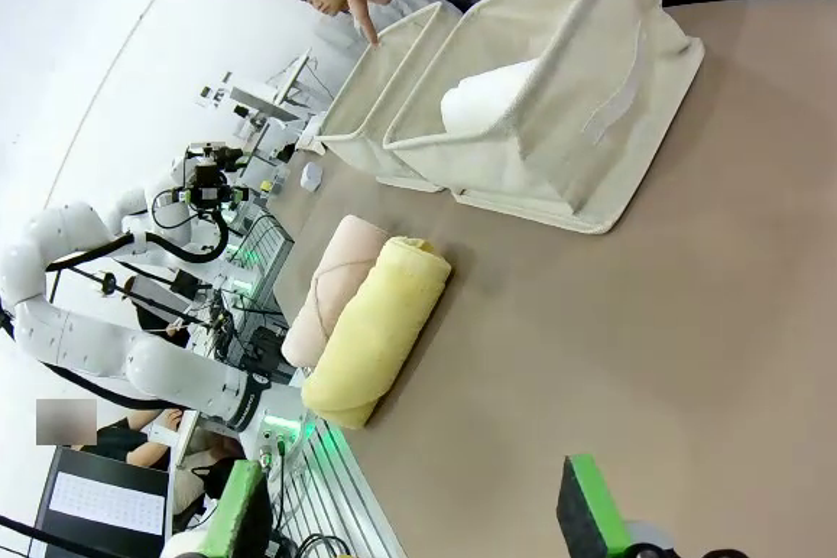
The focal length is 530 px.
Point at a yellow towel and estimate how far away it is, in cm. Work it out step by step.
Position in the image: (382, 320)
Endpoints: (342, 312), (409, 348)
Apparent span = √((409 − 342)² + (348 − 312)²) = 76 px
Actual span ≈ 8.4 cm
Distance = focal length × actual span ÷ apparent span = 530 × 8.4 ÷ 76 = 58.6 cm
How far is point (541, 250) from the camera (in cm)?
46.4
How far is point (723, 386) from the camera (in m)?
0.28
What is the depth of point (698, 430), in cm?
27.9
